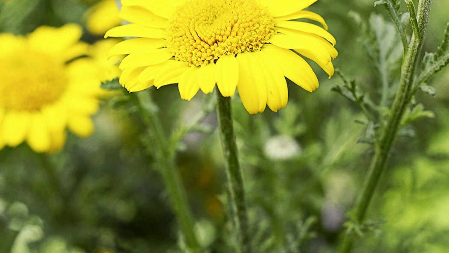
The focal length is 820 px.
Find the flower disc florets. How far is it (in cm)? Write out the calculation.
Position in the image: (218, 28)
Edge pixels: (166, 39), (272, 17)
Size in the image = sqrt((272 - 166)^2 + (39 - 17)^2) = 108 px
True size: about 1.8 cm
Depth = focal length * true size / size in the image = 820 * 1.8 / 108 = 13.7 cm
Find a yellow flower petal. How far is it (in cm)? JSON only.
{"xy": [273, 81], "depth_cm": 12.9}
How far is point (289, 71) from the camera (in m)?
0.13
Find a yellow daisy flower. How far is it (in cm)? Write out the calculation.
Position in the image: (224, 40)
Edge pixels: (106, 35), (332, 44)
Size in the image = sqrt((332 - 106)^2 + (44 - 35)^2) = 226 px
True size: about 3.7 cm
Depth = focal length * true size / size in the image = 820 * 3.7 / 226 = 13.4 cm
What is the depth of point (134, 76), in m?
0.13
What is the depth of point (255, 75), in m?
0.13
